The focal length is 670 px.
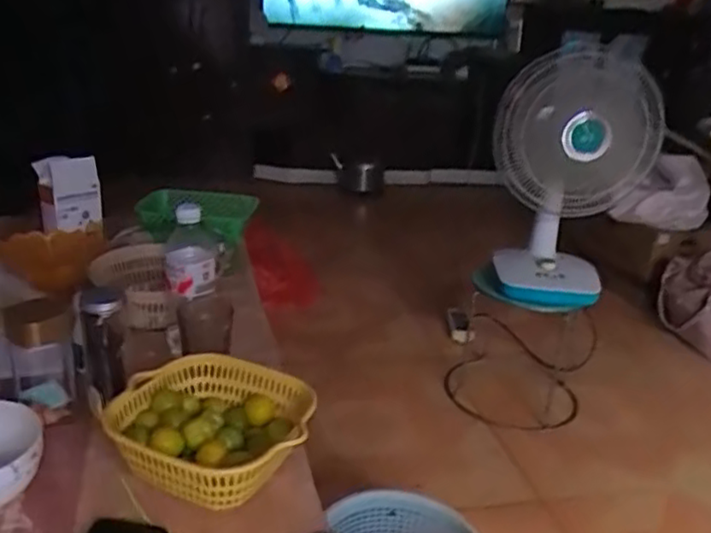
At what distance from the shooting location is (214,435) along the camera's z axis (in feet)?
2.301

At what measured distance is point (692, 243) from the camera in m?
2.156

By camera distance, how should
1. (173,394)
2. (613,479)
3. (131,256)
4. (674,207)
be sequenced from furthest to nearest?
1. (674,207)
2. (613,479)
3. (131,256)
4. (173,394)

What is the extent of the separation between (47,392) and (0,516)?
179 millimetres

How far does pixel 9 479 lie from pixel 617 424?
1.373 m

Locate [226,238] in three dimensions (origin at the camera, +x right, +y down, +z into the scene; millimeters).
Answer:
(-250, -54, 1291)

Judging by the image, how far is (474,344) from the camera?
6.120 ft

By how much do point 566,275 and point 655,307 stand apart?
73.2 centimetres

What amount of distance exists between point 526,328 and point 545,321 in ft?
0.184

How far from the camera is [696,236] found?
221.3cm

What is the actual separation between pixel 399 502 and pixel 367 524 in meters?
0.060

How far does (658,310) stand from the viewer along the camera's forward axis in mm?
2064

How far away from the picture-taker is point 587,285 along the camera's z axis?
1.491 meters

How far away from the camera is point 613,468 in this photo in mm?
1452

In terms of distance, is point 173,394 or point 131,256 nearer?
point 173,394

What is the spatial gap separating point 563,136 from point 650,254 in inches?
36.63

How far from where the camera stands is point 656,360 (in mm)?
1928

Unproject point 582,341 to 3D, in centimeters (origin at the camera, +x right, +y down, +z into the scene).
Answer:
(60.7, 20.0, 182.5)

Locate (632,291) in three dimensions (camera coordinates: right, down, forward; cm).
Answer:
(87.4, 8.0, 215.5)

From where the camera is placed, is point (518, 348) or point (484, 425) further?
point (518, 348)

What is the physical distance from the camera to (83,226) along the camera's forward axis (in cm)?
130.8

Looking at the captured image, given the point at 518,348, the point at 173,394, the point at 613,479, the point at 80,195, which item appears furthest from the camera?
the point at 518,348

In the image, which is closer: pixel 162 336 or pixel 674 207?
pixel 162 336
